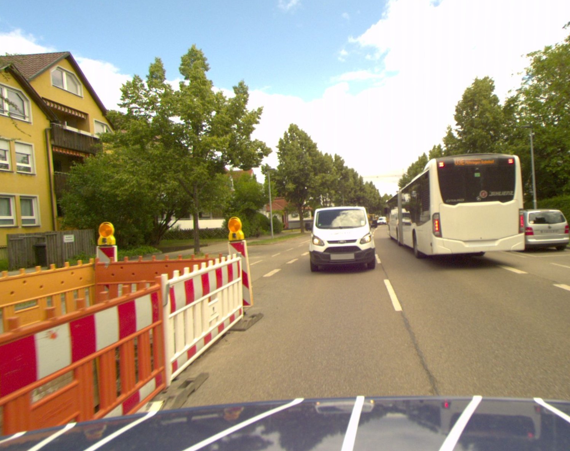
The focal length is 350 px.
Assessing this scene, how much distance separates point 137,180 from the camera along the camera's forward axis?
15756 mm

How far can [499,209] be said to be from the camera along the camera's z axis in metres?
7.34

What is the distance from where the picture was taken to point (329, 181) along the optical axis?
126 ft

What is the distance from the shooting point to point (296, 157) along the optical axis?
125ft

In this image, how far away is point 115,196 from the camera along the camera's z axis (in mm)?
17533

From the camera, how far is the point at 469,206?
295 inches

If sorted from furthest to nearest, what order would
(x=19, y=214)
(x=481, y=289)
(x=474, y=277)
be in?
1. (x=19, y=214)
2. (x=474, y=277)
3. (x=481, y=289)

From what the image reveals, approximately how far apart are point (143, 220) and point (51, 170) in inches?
284

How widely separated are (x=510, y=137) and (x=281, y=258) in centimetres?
1965

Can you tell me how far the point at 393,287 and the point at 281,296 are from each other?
8.62 ft

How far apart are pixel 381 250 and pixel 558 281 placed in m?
10.2

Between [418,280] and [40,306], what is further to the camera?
[418,280]

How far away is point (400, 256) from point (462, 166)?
6.58 metres

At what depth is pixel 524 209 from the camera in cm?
721

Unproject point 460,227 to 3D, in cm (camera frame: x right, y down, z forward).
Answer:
(421, 5, 755)

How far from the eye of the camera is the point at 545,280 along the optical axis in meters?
6.96

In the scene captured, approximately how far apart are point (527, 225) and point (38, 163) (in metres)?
24.0

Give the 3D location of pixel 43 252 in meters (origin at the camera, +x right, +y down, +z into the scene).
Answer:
(-9.77, 1.14, 17.38)

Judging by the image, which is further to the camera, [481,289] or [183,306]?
[481,289]

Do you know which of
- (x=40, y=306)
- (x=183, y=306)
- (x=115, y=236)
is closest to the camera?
(x=183, y=306)

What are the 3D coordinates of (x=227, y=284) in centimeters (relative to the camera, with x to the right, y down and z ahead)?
(-70, 81, 506)

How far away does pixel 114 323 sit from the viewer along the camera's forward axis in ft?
9.34
